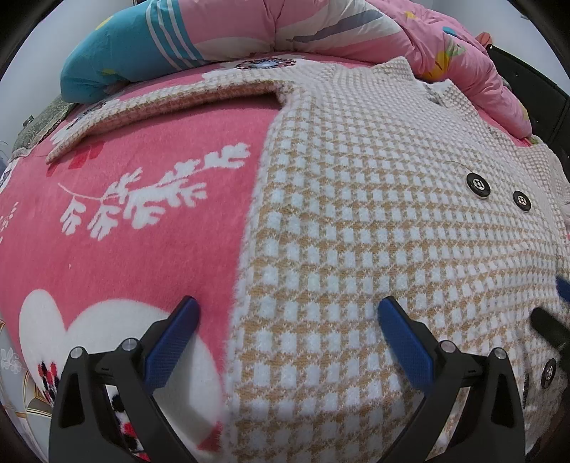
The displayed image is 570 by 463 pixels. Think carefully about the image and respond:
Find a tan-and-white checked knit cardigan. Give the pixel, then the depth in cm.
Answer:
(374, 228), 10.8 cm

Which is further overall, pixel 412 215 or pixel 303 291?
pixel 412 215

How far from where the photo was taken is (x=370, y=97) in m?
0.208

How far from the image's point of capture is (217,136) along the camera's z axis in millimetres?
172

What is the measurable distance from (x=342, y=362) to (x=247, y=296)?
0.156 feet

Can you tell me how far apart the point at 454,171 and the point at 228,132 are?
200 millimetres

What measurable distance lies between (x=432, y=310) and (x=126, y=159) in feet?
0.861

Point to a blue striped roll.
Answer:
(124, 57)

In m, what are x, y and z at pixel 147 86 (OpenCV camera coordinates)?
(-0.298, -0.332, 0.316)

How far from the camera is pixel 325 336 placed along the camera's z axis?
8.1 cm

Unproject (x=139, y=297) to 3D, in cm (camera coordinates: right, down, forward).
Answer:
(-7.7, 3.1, 9.5)

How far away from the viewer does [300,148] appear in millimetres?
132

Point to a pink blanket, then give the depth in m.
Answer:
(142, 213), 0.125 m

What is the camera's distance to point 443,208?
0.380 feet

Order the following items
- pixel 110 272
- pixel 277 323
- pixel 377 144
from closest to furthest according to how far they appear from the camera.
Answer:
1. pixel 277 323
2. pixel 110 272
3. pixel 377 144

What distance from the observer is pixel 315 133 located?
14.5 centimetres

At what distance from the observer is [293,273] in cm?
9.1

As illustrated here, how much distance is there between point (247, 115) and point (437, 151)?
0.185 metres

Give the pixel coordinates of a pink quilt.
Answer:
(356,28)

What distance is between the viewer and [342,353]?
0.259 feet

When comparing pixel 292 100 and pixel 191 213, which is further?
pixel 292 100
